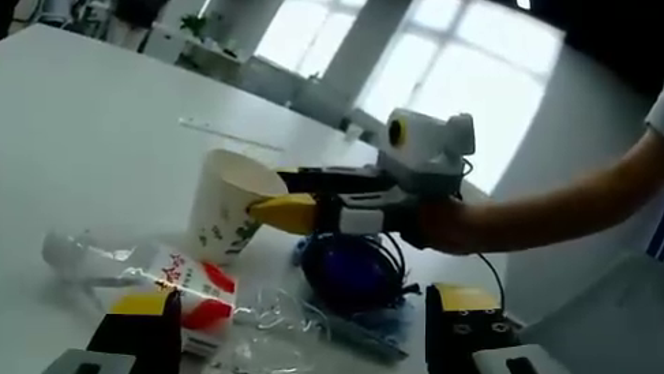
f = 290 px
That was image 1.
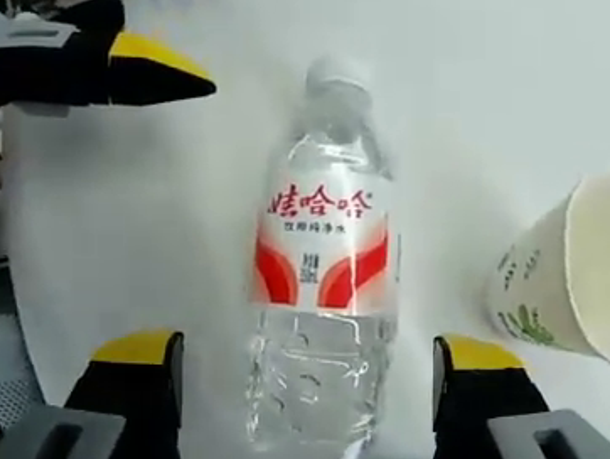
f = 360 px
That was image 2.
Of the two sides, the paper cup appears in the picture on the right.
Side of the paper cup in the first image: left.
